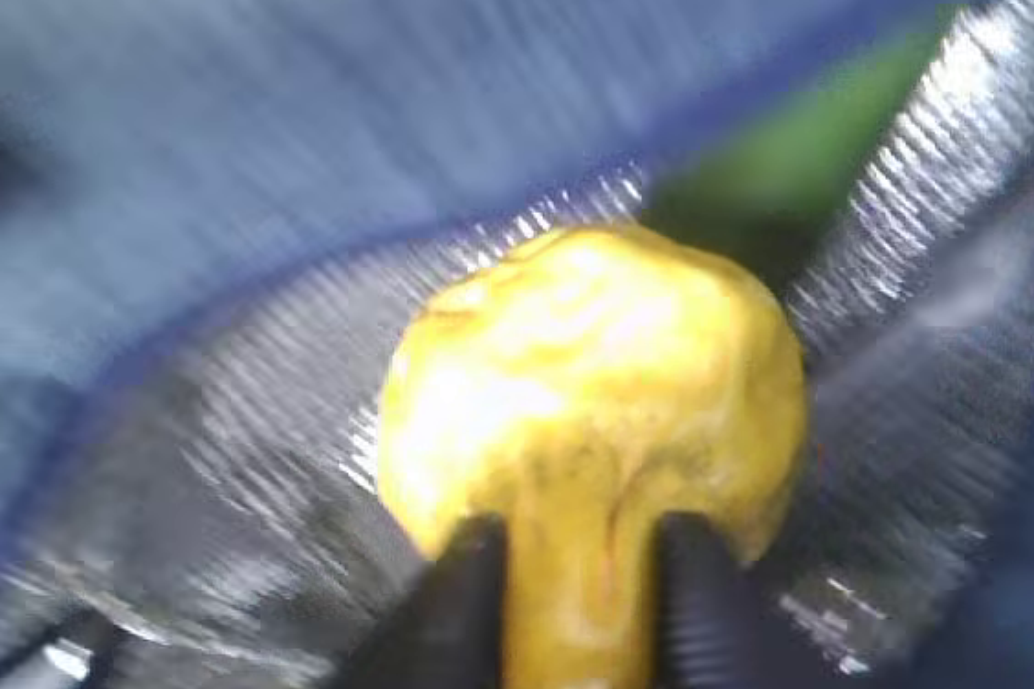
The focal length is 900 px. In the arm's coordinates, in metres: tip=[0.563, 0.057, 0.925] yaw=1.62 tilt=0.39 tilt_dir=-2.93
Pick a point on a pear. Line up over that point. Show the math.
Pear: at (593, 416)
Going straight down, the gripper lands at: (578, 569)
Gap right in the image ≈ 0.002 m
Gap up in the image ≈ 0.021 m
Image right, in the arm's axes = (cos(yaw), sin(yaw)) = (cos(1.62), sin(1.62)) = (-0.049, 0.999)
Image up, in the arm's axes = (-sin(yaw), cos(yaw)) = (-0.999, -0.049)
Move = gap right × image right + gap up × image up = 0.002 × (-0.049, 0.999) + 0.021 × (-0.999, -0.049) = (-0.021, 0.001) m
Target = tip + move = (0.563, 0.057) + (-0.021, 0.001) = (0.542, 0.058) m
Distance to move = √((-0.021)² + 0.001²) = 0.021 m
Lined up to begin with (within 0.02 m)? 0.021 ≥ 0.02, so no
